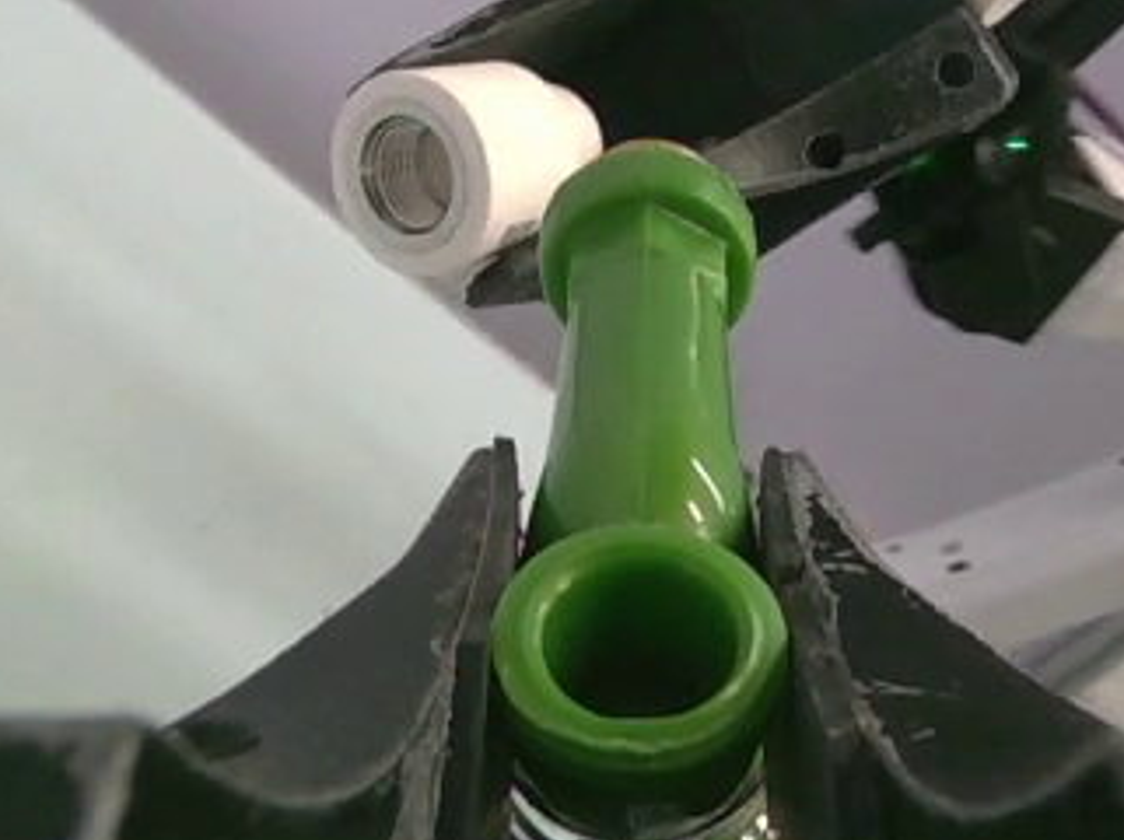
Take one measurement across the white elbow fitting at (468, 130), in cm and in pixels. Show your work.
True size ~ 4.4 cm
Endpoints: (369, 246), (522, 68)
Apparent size = sqrt((522 - 369)**2 + (246 - 68)**2) = 235 px
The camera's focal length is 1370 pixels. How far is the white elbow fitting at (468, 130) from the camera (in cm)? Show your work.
Distance = focal length * true size / apparent size = 1370 * 4.4 / 235 = 25.7 cm
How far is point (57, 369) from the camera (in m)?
0.636
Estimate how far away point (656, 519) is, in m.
0.125
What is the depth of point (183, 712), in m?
0.553
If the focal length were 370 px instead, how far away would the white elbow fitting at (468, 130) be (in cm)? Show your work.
Distance = focal length * true size / apparent size = 370 * 4.4 / 235 = 6.9 cm
